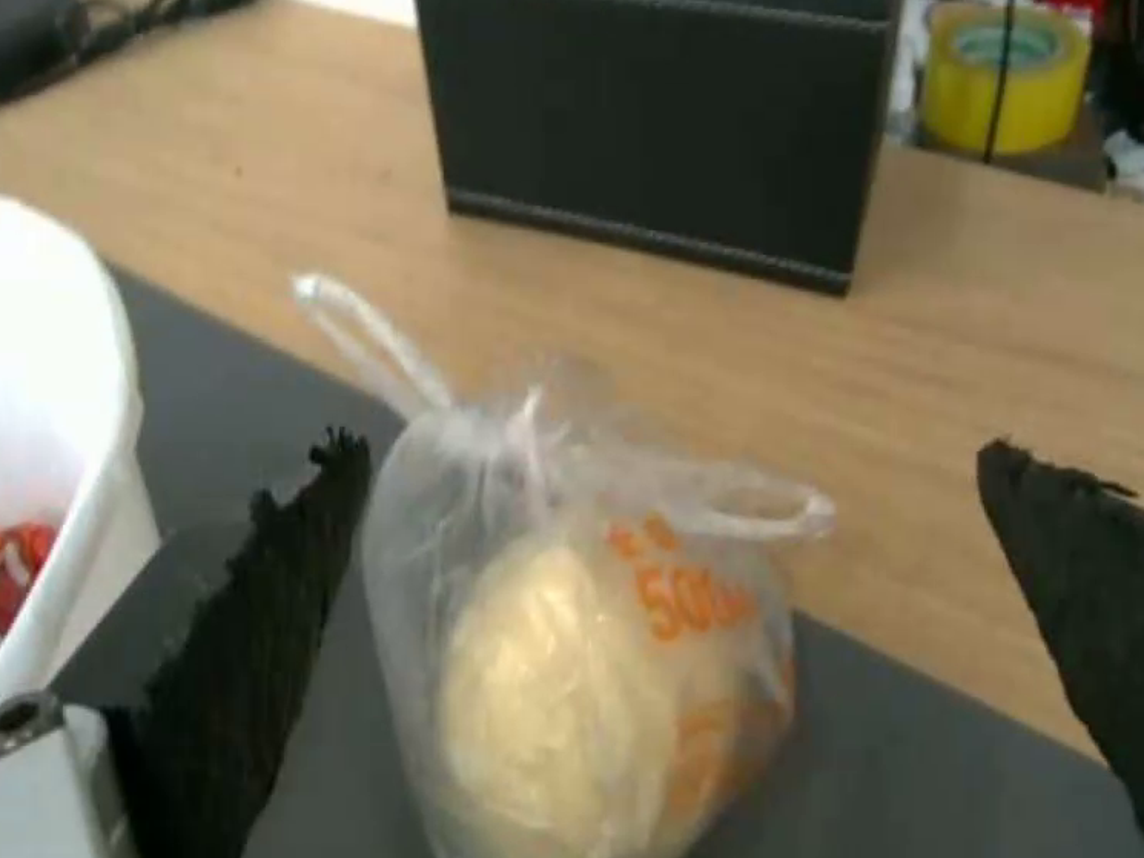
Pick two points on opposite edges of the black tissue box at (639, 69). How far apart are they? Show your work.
Real size ≈ 20.0 cm
Opposite edges: (420, 38), (887, 105)
Size in pixels = √((887 - 420)² + (105 - 38)²) = 472 px
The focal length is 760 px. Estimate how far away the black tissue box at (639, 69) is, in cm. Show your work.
Depth = focal length × real size / size in pixels = 760 × 20.0 / 472 = 32.2 cm
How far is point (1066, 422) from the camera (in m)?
0.277
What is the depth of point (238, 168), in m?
0.417
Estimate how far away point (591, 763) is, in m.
0.167
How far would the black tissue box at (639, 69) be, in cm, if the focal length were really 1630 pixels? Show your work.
Depth = focal length × real size / size in pixels = 1630 × 20.0 / 472 = 69.1 cm
